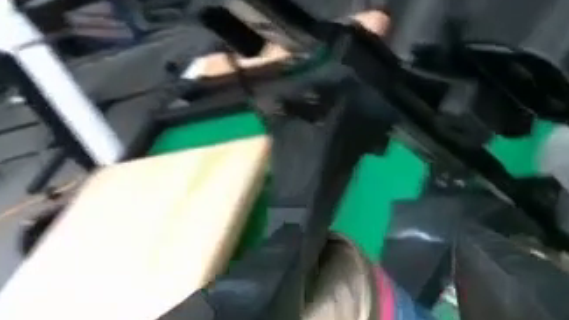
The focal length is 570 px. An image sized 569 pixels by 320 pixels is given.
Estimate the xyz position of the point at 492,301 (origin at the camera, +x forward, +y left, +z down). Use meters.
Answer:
(0.084, -0.032, 0.022)

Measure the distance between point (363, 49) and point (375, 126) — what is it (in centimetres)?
2.5

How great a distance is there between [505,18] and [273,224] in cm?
9.9

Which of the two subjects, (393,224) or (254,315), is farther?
(393,224)

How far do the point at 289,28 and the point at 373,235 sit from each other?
0.248 metres

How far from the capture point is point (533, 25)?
162mm

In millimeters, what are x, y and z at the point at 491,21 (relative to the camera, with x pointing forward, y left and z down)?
(178, -67, -45)

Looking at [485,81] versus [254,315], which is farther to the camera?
[485,81]

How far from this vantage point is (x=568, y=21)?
15.2 centimetres

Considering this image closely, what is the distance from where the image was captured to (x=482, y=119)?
192mm

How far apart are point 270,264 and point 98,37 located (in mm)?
3686

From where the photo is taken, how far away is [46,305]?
1.394 ft

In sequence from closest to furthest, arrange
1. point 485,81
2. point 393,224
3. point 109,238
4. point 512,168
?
point 485,81 → point 393,224 → point 512,168 → point 109,238

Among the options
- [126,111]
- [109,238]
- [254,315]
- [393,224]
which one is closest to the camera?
[254,315]

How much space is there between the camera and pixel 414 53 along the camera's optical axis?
0.191 metres

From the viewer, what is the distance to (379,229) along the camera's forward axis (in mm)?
402

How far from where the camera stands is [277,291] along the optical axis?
0.076m

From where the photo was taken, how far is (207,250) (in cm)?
39.2

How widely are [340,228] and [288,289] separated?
342 millimetres

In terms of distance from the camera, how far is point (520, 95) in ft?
0.609

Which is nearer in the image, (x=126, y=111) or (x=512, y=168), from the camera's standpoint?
(x=512, y=168)

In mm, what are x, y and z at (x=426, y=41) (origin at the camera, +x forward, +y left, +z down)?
(188, -48, -40)
